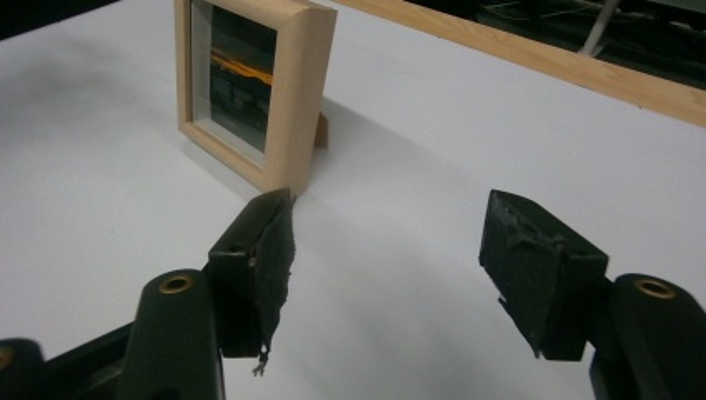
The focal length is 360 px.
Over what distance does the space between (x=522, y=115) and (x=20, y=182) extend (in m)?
0.405

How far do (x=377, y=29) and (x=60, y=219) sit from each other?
0.353m

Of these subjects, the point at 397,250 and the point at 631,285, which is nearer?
the point at 631,285

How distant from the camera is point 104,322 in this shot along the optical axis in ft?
0.671

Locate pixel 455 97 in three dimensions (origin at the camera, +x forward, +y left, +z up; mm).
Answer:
(327, -93, 92)

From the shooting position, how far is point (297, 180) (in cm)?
24.7

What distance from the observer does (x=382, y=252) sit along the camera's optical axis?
22.7 centimetres

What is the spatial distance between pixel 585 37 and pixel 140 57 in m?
1.827

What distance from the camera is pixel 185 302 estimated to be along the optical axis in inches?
2.47

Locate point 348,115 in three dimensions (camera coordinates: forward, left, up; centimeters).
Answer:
(31.4, 0.3, 7.3)

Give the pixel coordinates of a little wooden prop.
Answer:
(322,130)

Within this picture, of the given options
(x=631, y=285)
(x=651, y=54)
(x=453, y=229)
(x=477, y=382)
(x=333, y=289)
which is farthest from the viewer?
(x=651, y=54)

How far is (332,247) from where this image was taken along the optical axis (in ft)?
0.758

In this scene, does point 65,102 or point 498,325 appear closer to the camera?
point 498,325

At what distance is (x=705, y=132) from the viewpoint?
0.287m

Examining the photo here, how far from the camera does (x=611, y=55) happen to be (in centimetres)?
151.0

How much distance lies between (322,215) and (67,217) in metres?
0.181

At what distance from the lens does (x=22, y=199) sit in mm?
266
